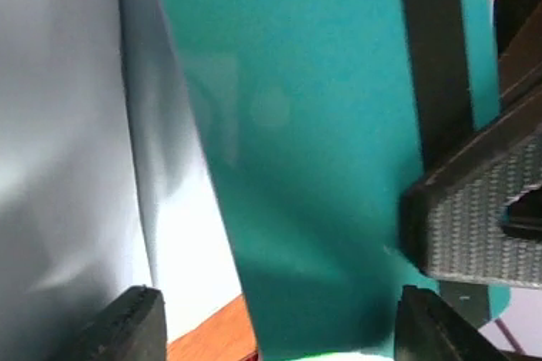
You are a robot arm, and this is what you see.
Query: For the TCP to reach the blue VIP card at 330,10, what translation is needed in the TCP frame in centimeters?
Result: The blue VIP card at 330,10 is 1 cm right, 5 cm up and 0 cm forward.
